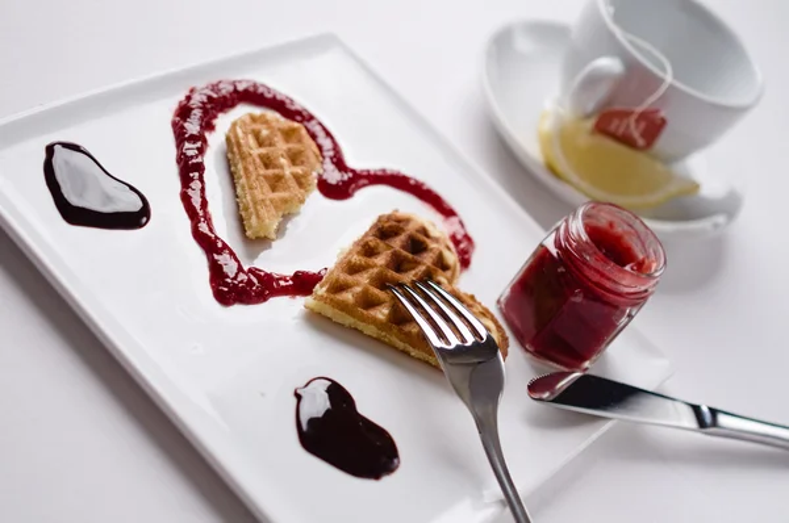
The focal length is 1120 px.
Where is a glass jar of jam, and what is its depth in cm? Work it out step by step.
Pixel: (583, 285)
Opposite edges: (526, 350), (639, 220)
Apparent size = √((639 − 526)² + (350 − 220)²) = 172 px
Physical size ≈ 6.7 cm
Distance from the camera = focal length × physical size / apparent size = 1120 × 6.7 / 172 = 43.6 cm
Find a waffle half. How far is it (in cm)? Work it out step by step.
Pixel: (395, 264)
Opposite edges: (324, 277), (495, 317)
Apparent size = √((495 − 324)² + (317 − 277)²) = 176 px
Physical size ≈ 6.8 cm
Distance from the camera = focal length × physical size / apparent size = 1120 × 6.8 / 176 = 43.3 cm
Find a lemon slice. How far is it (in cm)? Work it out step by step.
Pixel: (608, 166)
Opposite edges: (538, 134), (693, 193)
Apparent size = √((693 − 538)² + (193 − 134)²) = 166 px
Physical size ≈ 7.8 cm
Distance from the camera = focal length × physical size / apparent size = 1120 × 7.8 / 166 = 52.6 cm
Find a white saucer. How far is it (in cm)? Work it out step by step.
Pixel: (530, 95)
Opposite edges: (485, 53), (722, 229)
Apparent size = √((722 − 485)² + (229 − 53)²) = 295 px
Physical size ≈ 14.7 cm
Distance from the camera = focal length × physical size / apparent size = 1120 × 14.7 / 295 = 55.8 cm
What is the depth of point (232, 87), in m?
0.473
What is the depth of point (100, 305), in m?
0.380
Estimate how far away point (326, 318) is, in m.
0.418
